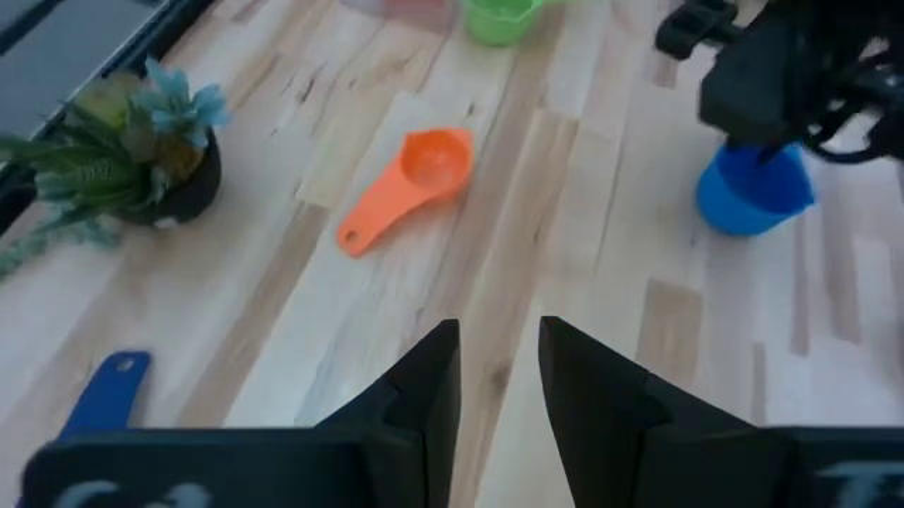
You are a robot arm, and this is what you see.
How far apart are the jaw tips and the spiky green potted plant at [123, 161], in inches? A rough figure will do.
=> 11 in.
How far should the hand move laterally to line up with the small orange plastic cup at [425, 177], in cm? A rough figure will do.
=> Left: 4 cm.
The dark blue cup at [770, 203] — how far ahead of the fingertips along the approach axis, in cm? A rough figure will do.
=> 29 cm.
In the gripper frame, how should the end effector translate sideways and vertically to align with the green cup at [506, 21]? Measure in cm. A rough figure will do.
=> Right: 4 cm and up: 12 cm.
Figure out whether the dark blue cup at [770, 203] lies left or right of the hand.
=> Right.
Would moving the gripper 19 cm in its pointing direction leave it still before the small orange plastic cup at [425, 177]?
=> Yep.
